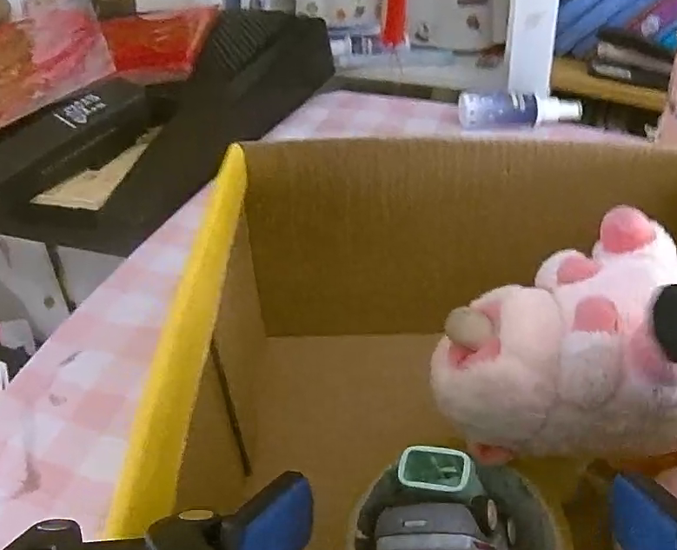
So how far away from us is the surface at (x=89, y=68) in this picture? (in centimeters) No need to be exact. 61
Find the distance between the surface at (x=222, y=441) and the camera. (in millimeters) 240
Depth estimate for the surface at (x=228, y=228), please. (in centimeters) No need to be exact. 26
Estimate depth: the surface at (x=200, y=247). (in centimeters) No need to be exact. 23
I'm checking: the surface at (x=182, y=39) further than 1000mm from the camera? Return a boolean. false
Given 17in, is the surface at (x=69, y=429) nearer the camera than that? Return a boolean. true
